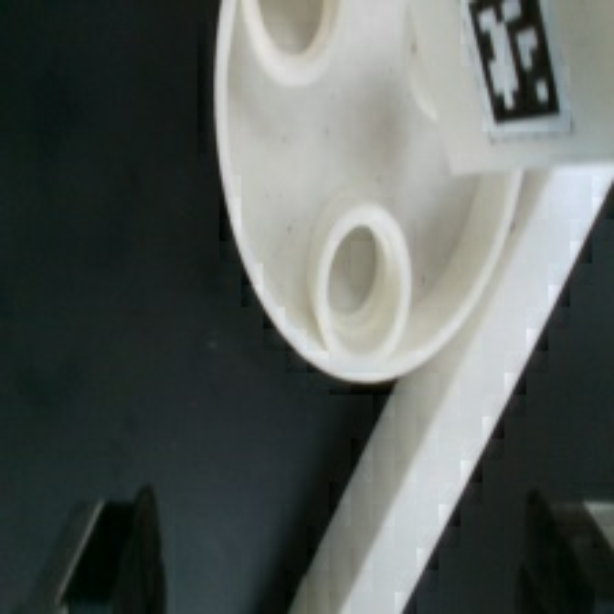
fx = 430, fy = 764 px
How far from the surface at (26, 481) is the surface at (152, 47) in inches?
4.1 inches
How far from the surface at (459, 259) is the surface at (297, 215) in inches?
2.4 inches
How far from the surface at (176, 431) is the surface at (426, 442) in inches?
3.8 inches
I want to know how far the surface at (152, 47) is from the camera. Use inches.
5.9 inches
What's the camera depth reading for the surface at (176, 431) in inches?
6.7 inches
